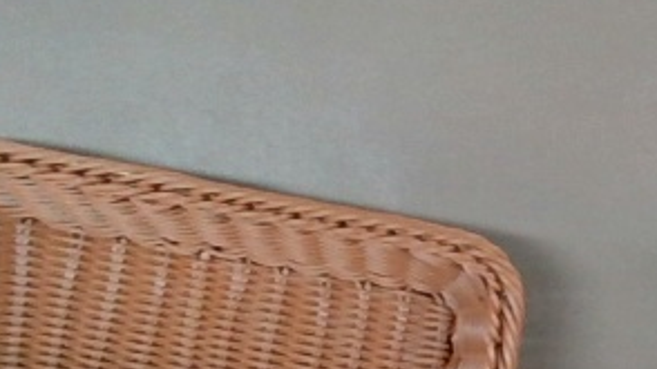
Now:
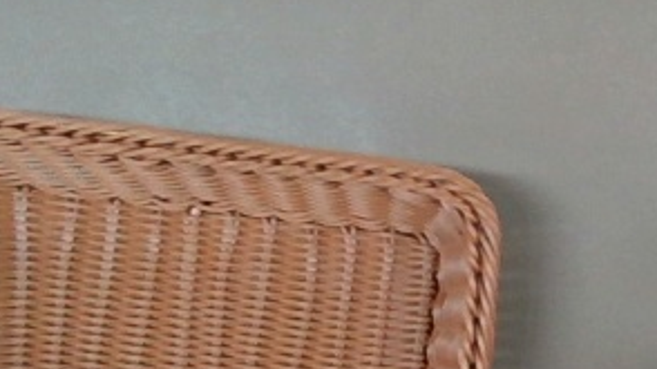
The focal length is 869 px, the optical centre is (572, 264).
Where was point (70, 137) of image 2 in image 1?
[81, 176]
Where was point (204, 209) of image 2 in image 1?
[214, 254]
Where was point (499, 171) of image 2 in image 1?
[525, 232]
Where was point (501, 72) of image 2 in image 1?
[532, 132]
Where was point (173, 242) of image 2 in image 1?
[179, 286]
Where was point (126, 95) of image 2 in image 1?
[141, 130]
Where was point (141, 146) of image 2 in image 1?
[156, 190]
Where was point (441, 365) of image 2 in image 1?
out of view
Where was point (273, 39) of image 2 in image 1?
[299, 82]
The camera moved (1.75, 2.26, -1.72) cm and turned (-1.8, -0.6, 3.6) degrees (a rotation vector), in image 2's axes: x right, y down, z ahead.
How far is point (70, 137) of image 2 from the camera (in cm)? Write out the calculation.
In image 1: (81, 176)
Lens distortion: small
Without the rotation = (81, 176) rotated by (1.8, 0.6, -3.6) degrees = (86, 180)
Shift in y = 180 - 137 = 43 px
Pixels from centre = 180 - 264 = -84 px
Depth = (focal length * move down - pixels from centre * move ahead) / shift = (869 * 2.26 - (-84) * (-1.72)) / 43 = (1963.94 - 144.48) / 43 = 1819.46 / 43 = 42.3 cm
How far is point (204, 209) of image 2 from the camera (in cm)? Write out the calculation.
In image 1: (214, 254)
Lens distortion: small
Without the rotation = (214, 254) rotated by (1.8, 0.6, -3.6) degrees = (224, 249)
Shift in y = 249 - 209 = 40 px
Pixels from centre = 249 - 264 = -15 px
Depth = (focal length * move down - pixels from centre * move ahead) / shift = (869 * 2.26 - (-15) * (-1.72)) / 40 = (1963.94 - 25.8) / 40 = 1938.14 / 40 = 48.5 cm
